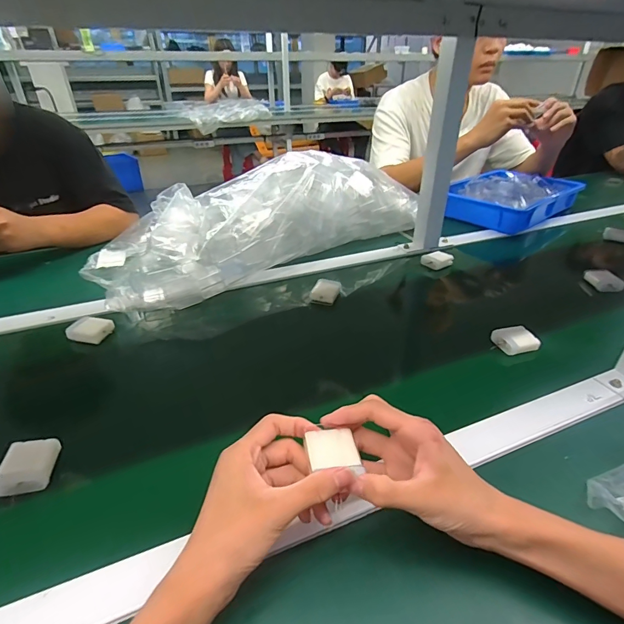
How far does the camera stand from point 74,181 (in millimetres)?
822

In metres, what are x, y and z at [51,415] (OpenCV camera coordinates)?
(-0.672, 0.268, 0.998)

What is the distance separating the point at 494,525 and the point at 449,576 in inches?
2.13

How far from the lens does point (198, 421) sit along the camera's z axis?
3.857 feet

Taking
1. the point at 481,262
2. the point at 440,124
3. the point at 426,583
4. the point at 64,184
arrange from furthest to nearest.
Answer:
the point at 481,262 > the point at 64,184 > the point at 440,124 > the point at 426,583

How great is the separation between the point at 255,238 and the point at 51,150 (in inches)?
19.22

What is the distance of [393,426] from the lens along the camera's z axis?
1.017 ft

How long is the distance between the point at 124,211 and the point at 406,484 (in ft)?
2.838

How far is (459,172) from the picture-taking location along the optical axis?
1301 millimetres

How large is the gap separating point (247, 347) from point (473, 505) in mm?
945

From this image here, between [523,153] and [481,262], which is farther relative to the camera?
[523,153]

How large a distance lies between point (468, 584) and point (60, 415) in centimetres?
106.6

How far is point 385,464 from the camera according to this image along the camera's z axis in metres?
0.332

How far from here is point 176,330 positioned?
644 mm

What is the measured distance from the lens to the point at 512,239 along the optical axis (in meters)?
0.905

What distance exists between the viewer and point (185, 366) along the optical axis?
3.754ft

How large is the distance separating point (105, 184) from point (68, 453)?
70.5cm

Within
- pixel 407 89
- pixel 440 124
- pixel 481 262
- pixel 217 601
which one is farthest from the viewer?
pixel 407 89

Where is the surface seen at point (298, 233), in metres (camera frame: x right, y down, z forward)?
(-0.026, -0.144, 0.708)

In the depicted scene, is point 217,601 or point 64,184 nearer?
point 217,601

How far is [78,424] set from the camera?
1.044m

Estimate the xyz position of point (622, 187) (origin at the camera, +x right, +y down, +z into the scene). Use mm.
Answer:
(967, -387, 1205)
